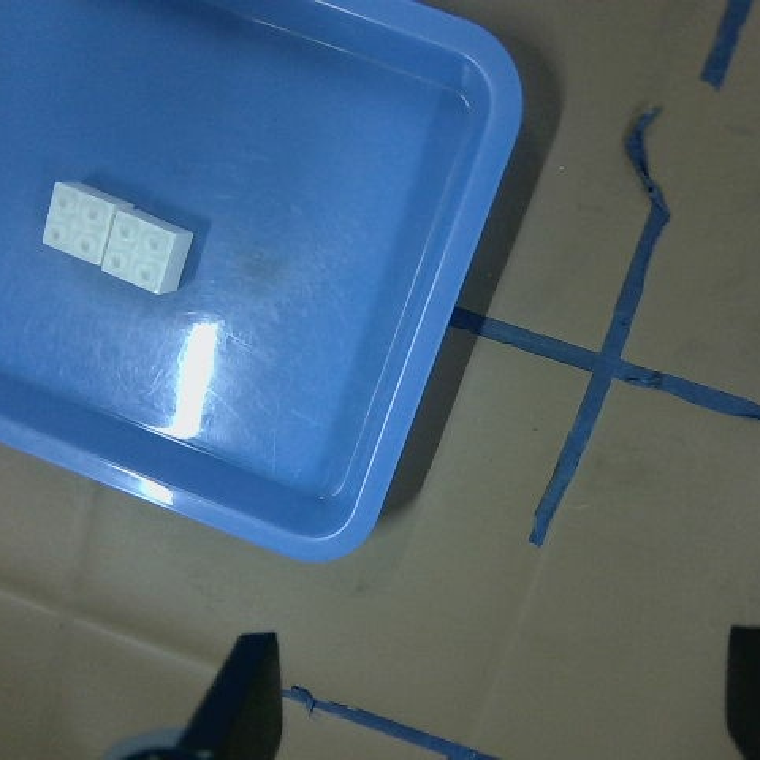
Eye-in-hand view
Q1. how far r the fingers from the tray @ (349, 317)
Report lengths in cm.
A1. 23.9 centimetres

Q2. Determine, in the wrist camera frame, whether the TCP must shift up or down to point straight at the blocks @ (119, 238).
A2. up

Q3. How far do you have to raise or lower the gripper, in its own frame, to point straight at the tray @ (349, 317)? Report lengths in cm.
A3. 6.5 centimetres up

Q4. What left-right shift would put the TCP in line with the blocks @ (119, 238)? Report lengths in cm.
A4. 17.2 centimetres left

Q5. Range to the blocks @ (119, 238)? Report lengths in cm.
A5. 36.1 centimetres

